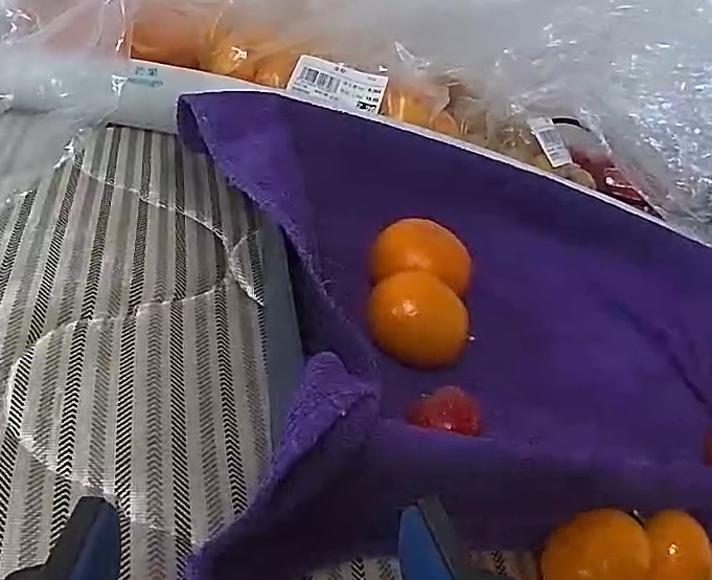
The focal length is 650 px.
70 centimetres — is the point at (578, 223) closer than that to the camera?
Answer: Yes
What is the true 3D distance from the point at (175, 7) to the point at (578, 223)? Measure in cm. A rough figure will do. Say it as you would aloud.
Answer: Twenty-eight centimetres
How far off is the point at (661, 470) from whoever took this picture? Measure in cm. A rough figure will do. Say it as you would aloud.
Answer: Eighteen centimetres
What is the depth separation between the point at (651, 352) and the point at (646, 222), the farther of the two? Measure in cm. A rough figure will do. Say it as you would aloud.
Answer: Seven centimetres
